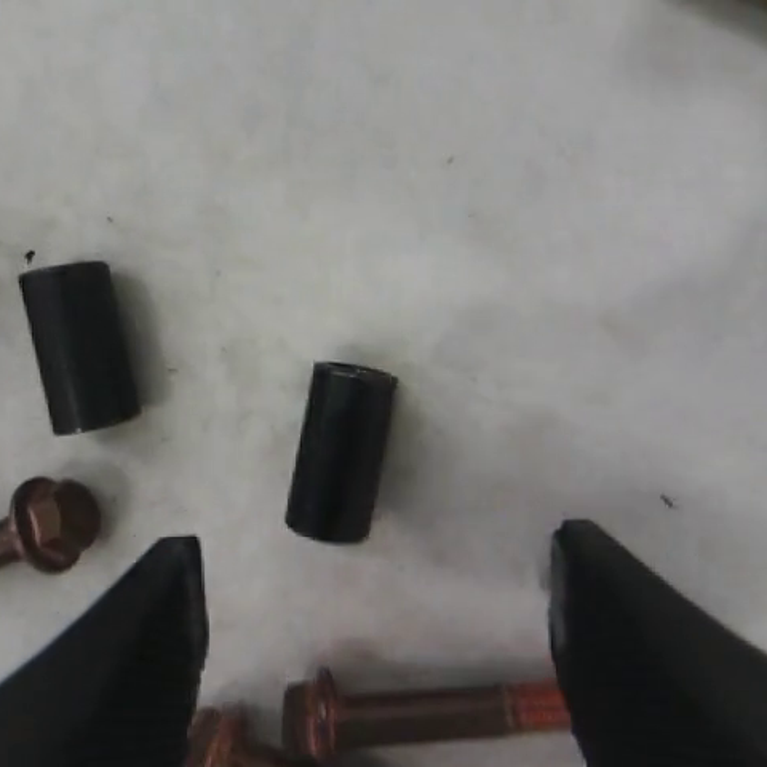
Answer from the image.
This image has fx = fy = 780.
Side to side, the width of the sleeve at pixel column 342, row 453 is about 1.7 cm.
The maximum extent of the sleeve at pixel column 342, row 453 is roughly 3.5 cm.
